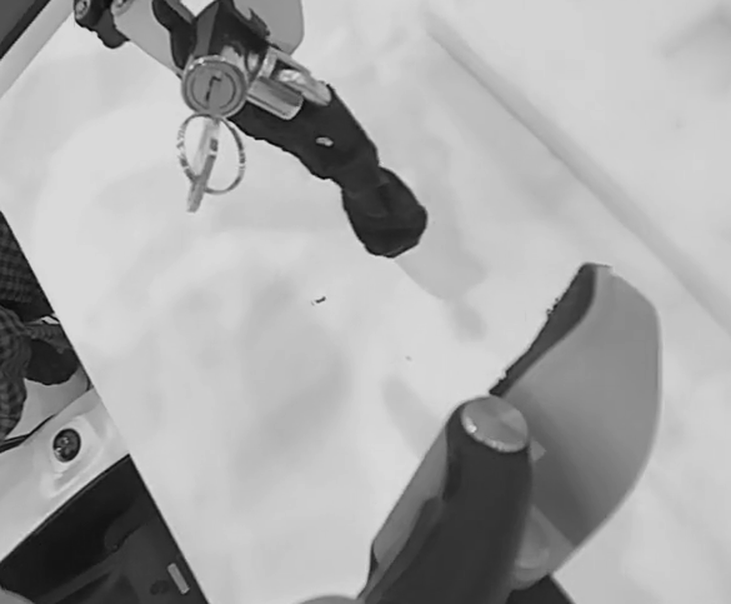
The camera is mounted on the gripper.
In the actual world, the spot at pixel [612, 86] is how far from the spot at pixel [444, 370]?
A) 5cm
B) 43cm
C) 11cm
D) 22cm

D

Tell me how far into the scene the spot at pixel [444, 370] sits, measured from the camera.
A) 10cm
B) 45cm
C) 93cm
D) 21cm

B

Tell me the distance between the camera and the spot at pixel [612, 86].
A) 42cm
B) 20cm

A

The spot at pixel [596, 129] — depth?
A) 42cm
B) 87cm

A

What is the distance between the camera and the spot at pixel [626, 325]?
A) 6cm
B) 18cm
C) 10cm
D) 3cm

C

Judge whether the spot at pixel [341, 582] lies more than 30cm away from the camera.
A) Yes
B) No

A

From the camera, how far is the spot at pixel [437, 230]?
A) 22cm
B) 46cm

B

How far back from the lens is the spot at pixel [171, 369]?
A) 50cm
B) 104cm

A

